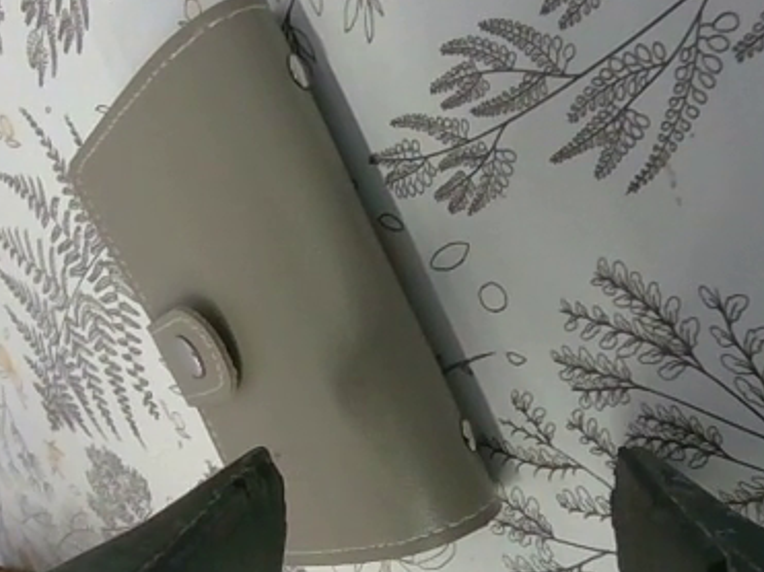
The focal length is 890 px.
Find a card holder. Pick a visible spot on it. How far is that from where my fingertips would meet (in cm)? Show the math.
Where the fingertips would meet: pixel (448, 463), depth ~ 14.9 cm
Card holder: pixel (211, 173), depth ~ 16.4 cm
Forward = object depth - fingertip depth = 16.4 - 14.9 = 1.5 cm
Right of the fingertips ~ -4.4 cm
Down from the fingertips ~ -5.1 cm
Distance = sqrt(forward**2 + right**2 + down**2) = sqrt(1.5**2 + (-4.4)**2 + (-5.1)**2) = 6.9 cm
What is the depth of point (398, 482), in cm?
16.4
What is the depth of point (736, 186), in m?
0.12
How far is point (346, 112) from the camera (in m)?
0.16
